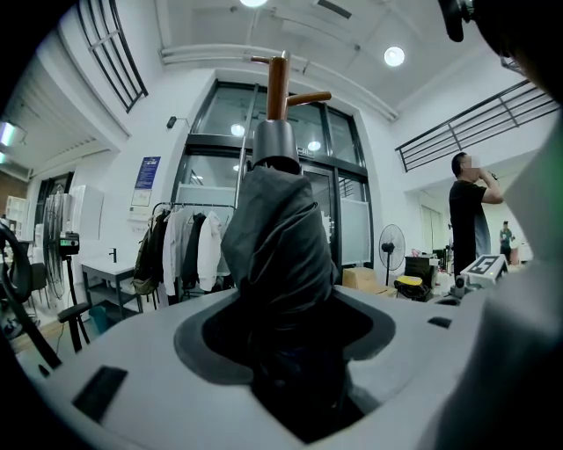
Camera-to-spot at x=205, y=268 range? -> 3.4 feet
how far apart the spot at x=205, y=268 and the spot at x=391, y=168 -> 13.3 feet
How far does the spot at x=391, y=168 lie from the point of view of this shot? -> 8.4 feet
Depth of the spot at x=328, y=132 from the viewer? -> 7.9 feet
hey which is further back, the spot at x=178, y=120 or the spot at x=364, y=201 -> The spot at x=364, y=201
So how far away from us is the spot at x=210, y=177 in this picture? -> 5.8 feet
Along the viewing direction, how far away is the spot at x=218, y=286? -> 5.8 feet
